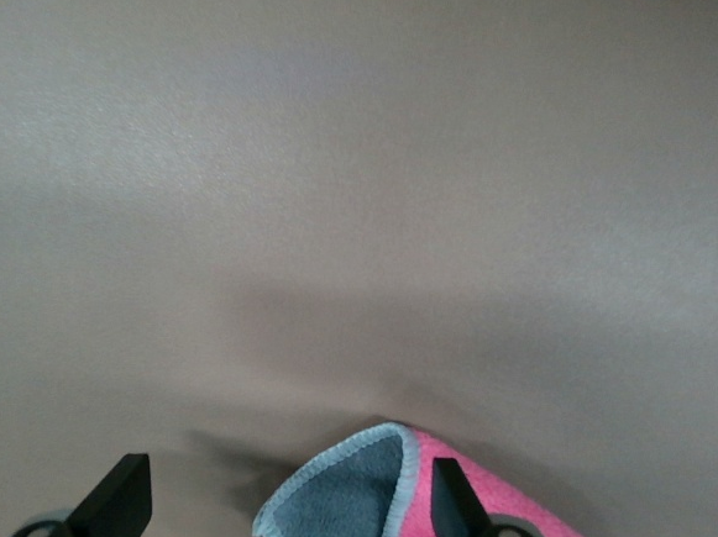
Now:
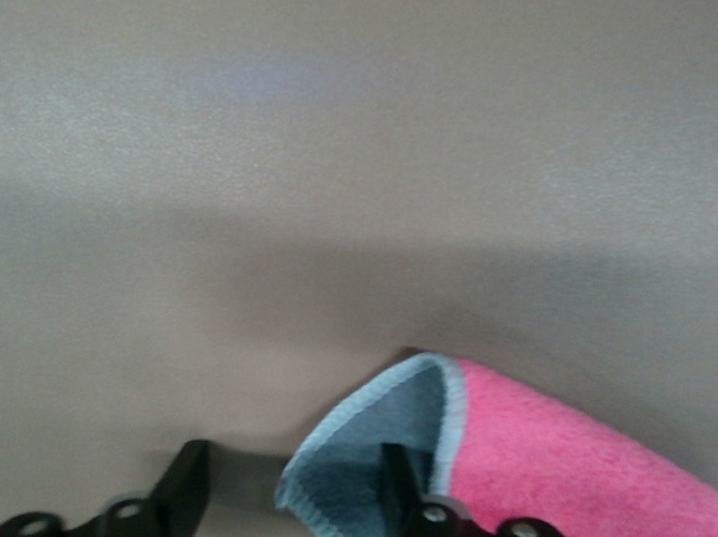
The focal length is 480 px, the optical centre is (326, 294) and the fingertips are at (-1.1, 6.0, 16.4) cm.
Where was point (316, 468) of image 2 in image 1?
[290, 507]
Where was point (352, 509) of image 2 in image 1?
out of view
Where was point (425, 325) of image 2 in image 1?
[396, 392]
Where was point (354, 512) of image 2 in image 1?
out of view
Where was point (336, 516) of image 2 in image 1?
out of view
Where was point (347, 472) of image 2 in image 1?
[316, 514]
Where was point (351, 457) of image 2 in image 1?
[321, 502]
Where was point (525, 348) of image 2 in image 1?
[474, 425]
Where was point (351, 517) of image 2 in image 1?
out of view
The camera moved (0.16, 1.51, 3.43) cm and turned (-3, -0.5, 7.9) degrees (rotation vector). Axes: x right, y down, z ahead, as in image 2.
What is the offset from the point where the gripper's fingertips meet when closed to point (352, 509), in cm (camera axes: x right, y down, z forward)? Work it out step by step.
In image 1: out of view, so can't triangulate
Estimated depth ≈ 14.6 cm
Right of the camera = (x - centre x) × depth / focal length = (352 - 326) × 14.6 / 480 = 0.8 cm
Down from the camera = (y - centre y) × depth / focal length = (509 - 294) × 14.6 / 480 = 6.5 cm
Offset = (right, down, depth) - fingertips = (0.8, 6.5, 14.6) - (-1.1, 6.0, 16.4) = (1.9, 0.5, -1.8) cm
Would closing now pinch that exact spot? yes
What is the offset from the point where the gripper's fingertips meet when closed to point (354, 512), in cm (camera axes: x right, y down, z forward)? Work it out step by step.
In image 1: out of view, so can't triangulate
Estimated depth ≈ 14.6 cm
Right of the camera = (x - centre x) × depth / focal length = (354 - 326) × 14.6 / 480 = 0.9 cm
Down from the camera = (y - centre y) × depth / focal length = (512 - 294) × 14.6 / 480 = 6.6 cm
Offset = (right, down, depth) - fingertips = (0.9, 6.6, 14.6) - (-1.1, 6.0, 16.4) = (2.0, 0.6, -1.8) cm
Would closing now pinch that exact spot? yes
